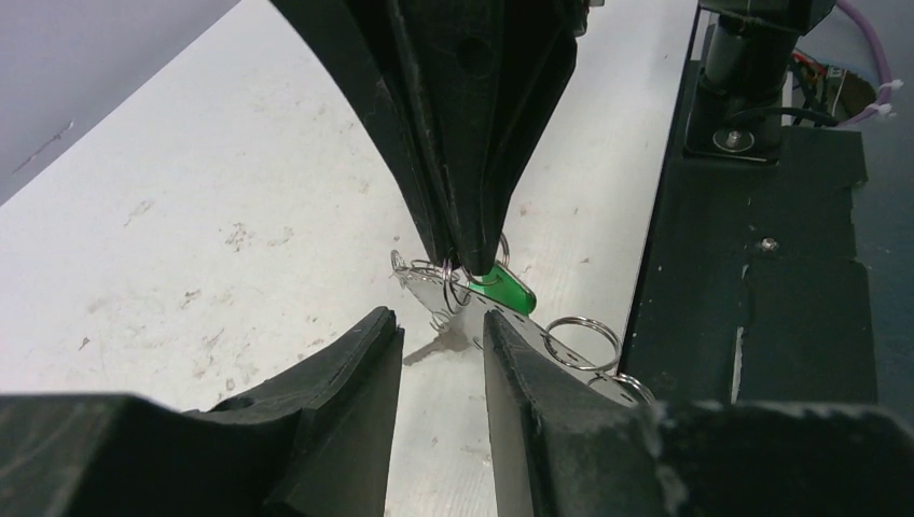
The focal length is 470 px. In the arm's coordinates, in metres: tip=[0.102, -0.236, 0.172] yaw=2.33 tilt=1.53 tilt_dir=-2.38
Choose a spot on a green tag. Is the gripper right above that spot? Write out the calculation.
Green tag: at (506, 290)
Going straight down, the gripper lands at: (494, 456)
Offset right in the image ≈ 0.022 m
Offset up in the image ≈ 0.013 m
Image right, in the arm's axes = (cos(yaw), sin(yaw)) = (cos(2.33), sin(2.33)) = (-0.688, 0.725)
Image up, in the arm's axes = (-sin(yaw), cos(yaw)) = (-0.725, -0.688)
Move = offset right × image right + offset up × image up = 0.022 × (-0.688, 0.725) + 0.013 × (-0.725, -0.688) = (-0.025, 0.007) m
Target = tip + move = (0.102, -0.236) + (-0.025, 0.007) = (0.077, -0.229) m
Length of the move = √((-0.025)² + 0.007²) = 0.026 m
Lined up (within 0.02 m)? 0.026 ≥ 0.02, so no
